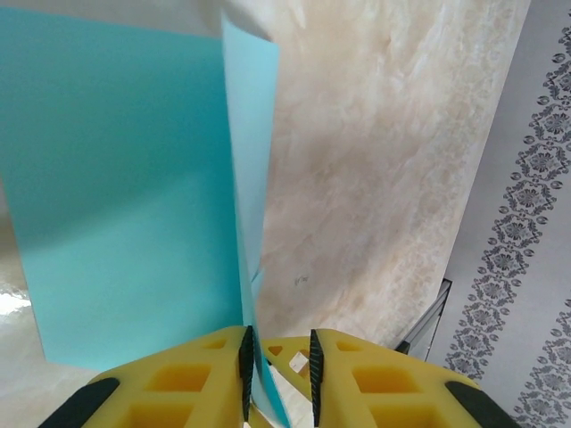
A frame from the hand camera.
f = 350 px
Distance, the paper @ (125, 178) to the spot at (406, 21)? No need to be exact. 20 cm
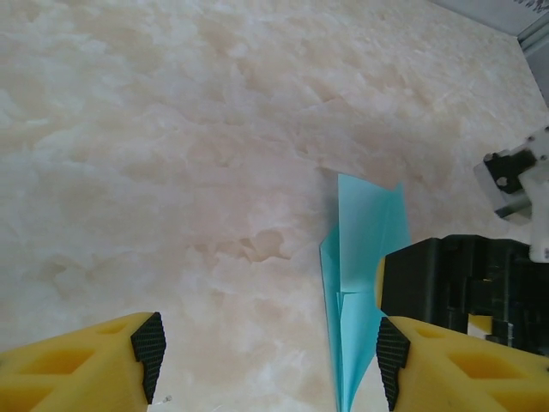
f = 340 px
Distance, the desk @ (172, 129) to the paper plane @ (360, 258)? No need to be exact. 20 cm
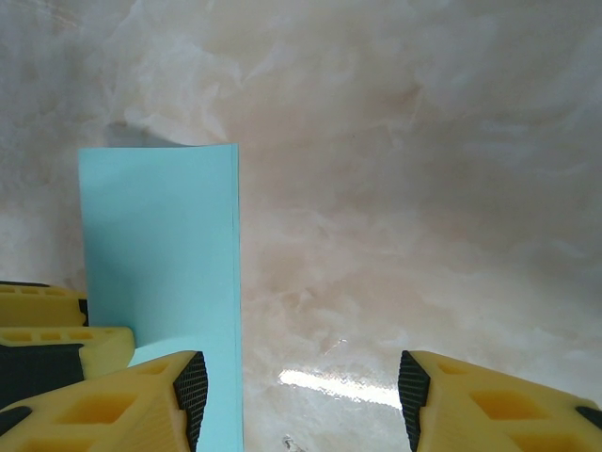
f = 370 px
Distance, the paper @ (160, 245) to the spot at (23, 418)? No need to be exact. 13 cm
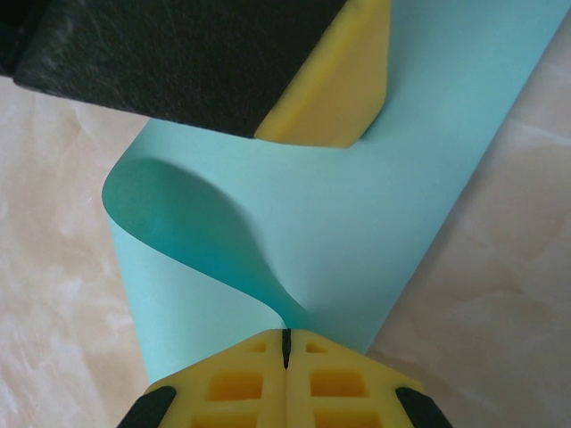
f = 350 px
Distance, the spot at (258, 178) to the paper @ (338, 223)? No need to be exact. 3 cm
